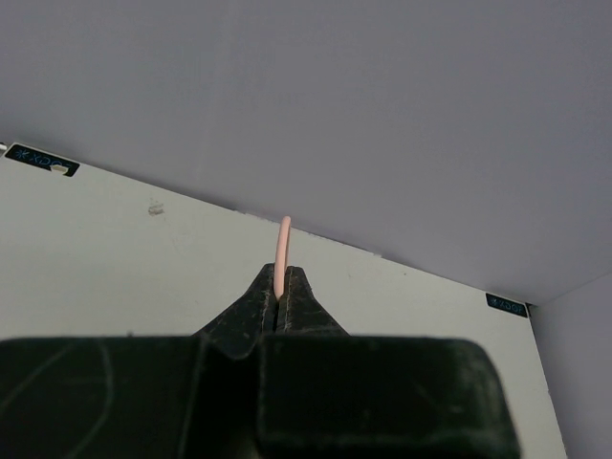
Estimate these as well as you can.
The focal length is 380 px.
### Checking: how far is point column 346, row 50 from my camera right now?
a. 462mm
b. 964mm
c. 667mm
a.

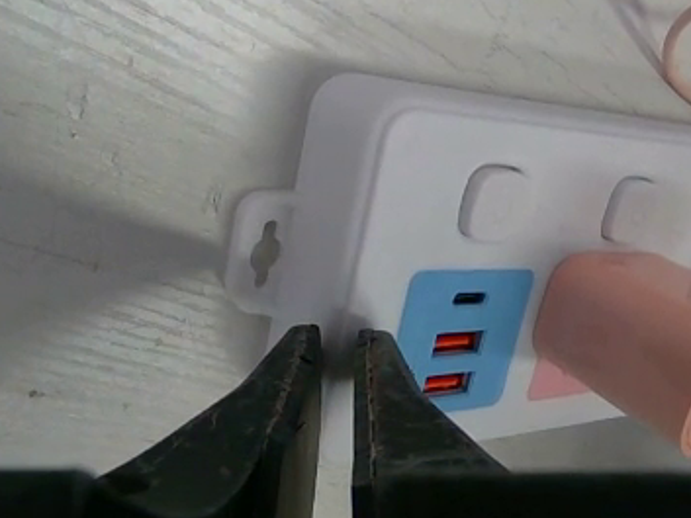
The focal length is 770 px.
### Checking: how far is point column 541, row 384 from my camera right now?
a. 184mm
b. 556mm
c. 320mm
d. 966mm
a.

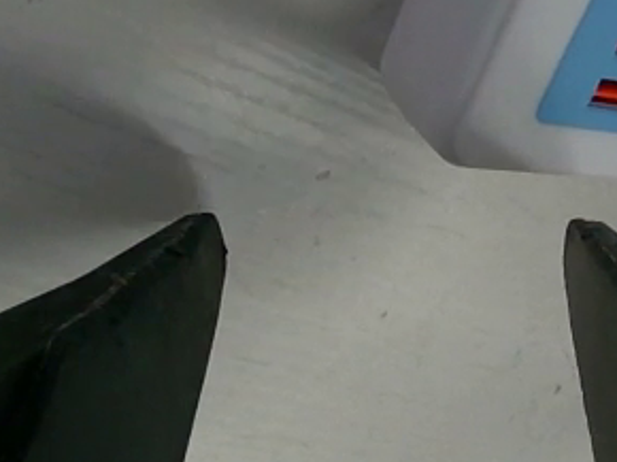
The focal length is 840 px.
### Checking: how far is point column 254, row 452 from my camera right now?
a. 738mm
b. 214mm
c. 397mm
b.

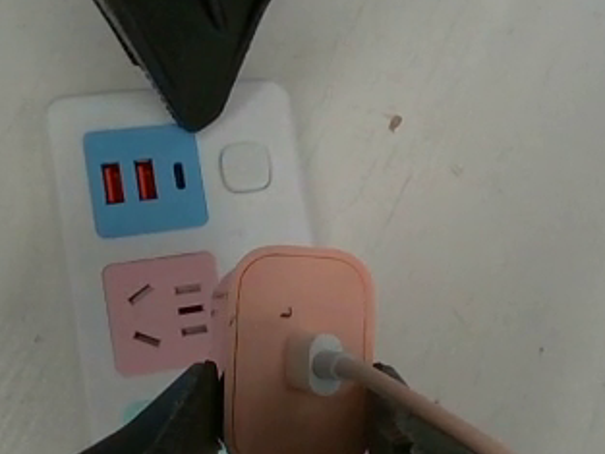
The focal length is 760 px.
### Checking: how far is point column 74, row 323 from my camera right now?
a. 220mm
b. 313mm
a.

